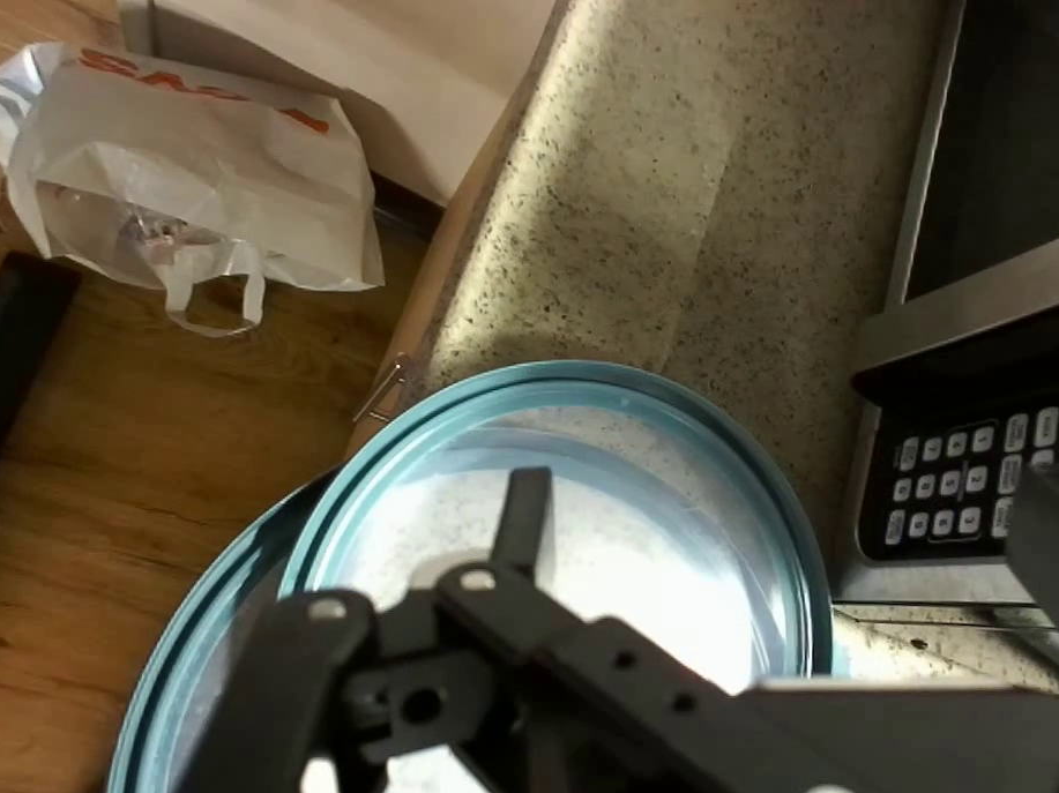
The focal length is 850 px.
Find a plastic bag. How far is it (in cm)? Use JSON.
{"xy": [186, 174], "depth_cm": 88.1}
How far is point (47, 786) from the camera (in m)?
0.974
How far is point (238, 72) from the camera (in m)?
1.015
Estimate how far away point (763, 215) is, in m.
0.506
